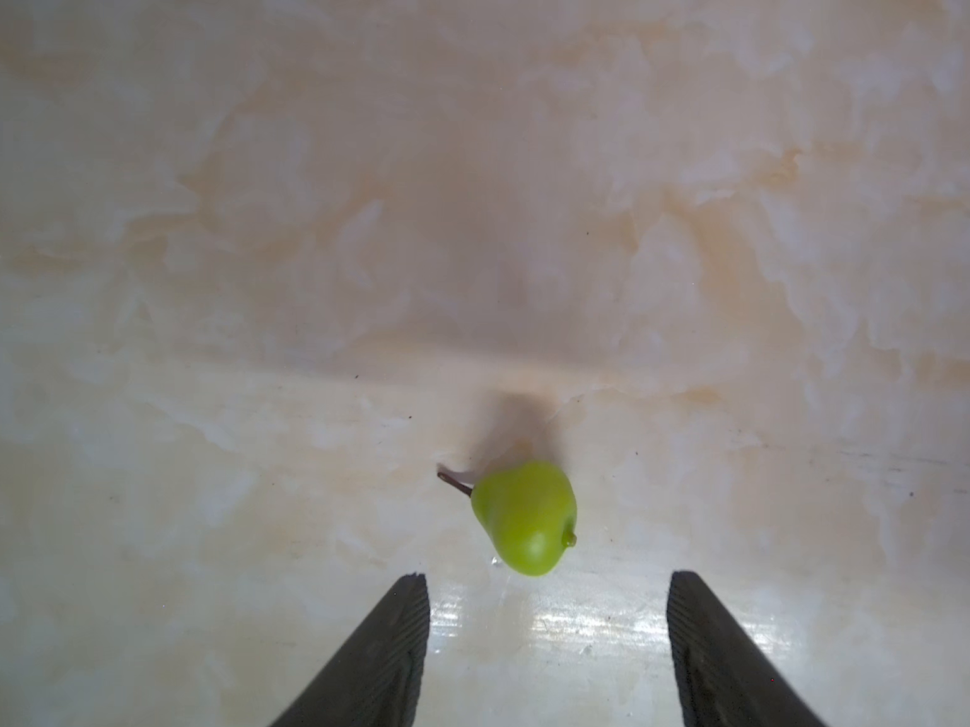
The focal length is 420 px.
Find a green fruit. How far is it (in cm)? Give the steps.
Location: (523, 500)
Edges: (484, 528), (561, 470)
Size in pixels = sqrt((561 - 484)^2 + (528 - 470)^2) = 96 px
Real size ≈ 2.8 cm
Depth = focal length * real size / size in pixels = 420 * 2.8 / 96 = 12.2 cm
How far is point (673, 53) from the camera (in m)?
0.133
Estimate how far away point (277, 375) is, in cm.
13.9
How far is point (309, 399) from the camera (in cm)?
14.1
